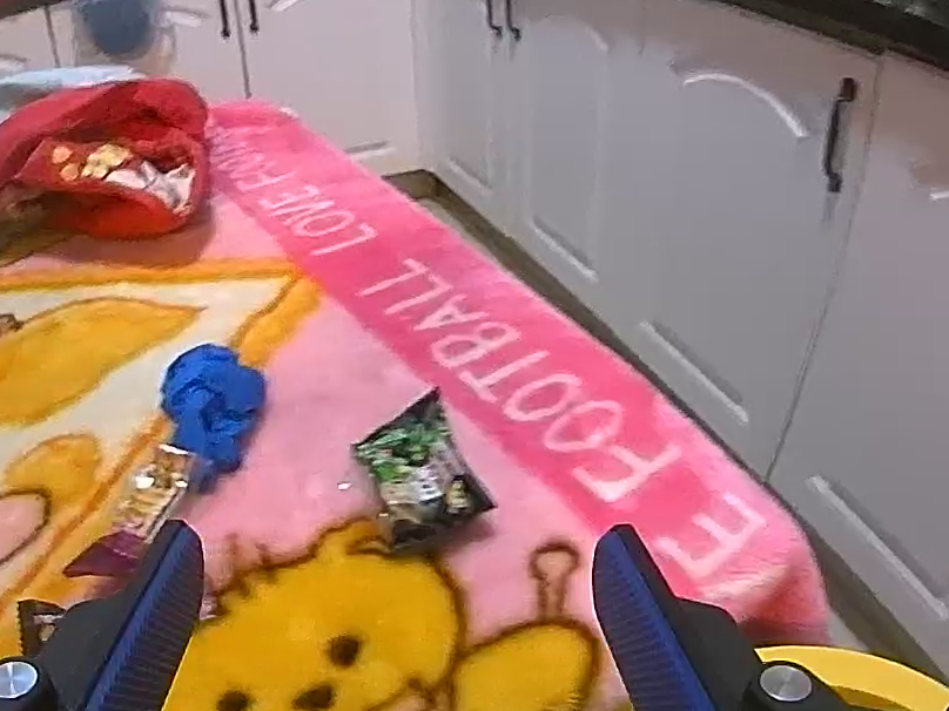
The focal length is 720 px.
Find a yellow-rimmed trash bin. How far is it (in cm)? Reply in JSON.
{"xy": [852, 672], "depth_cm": 26.5}
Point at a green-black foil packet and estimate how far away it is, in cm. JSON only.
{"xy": [423, 473], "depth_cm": 31.3}
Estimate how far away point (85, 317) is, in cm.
45.7
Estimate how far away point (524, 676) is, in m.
0.242
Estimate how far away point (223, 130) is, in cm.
76.0
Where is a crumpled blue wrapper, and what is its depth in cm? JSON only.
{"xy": [214, 403], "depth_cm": 34.2}
